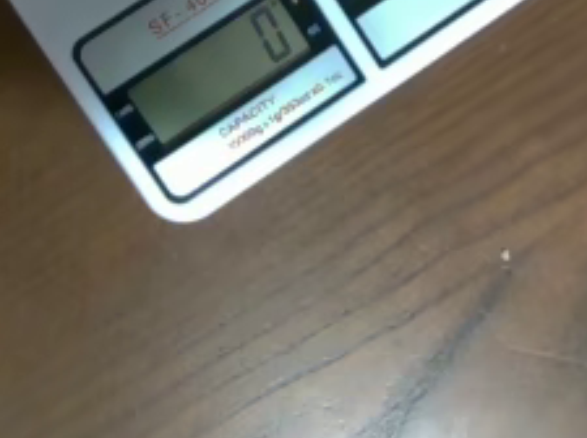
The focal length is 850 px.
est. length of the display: 2 inches
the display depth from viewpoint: 10 inches
